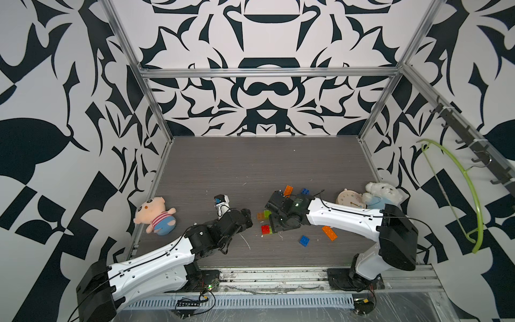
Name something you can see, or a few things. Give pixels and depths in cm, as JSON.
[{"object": "pink pig plush toy", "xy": [162, 220], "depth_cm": 82.7}, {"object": "white cable duct strip", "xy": [334, 299], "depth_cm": 72.2}, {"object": "blue lego brick", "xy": [304, 241], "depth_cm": 82.9}]
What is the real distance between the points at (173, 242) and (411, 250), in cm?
56.2
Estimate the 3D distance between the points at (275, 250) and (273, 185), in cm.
30.5
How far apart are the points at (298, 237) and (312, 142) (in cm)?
59.0
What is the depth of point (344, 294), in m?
0.731
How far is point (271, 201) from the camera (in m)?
0.647
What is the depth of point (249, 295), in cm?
72.6
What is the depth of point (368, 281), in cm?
63.7
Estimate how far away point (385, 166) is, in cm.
105.9
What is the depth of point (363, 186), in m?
0.976
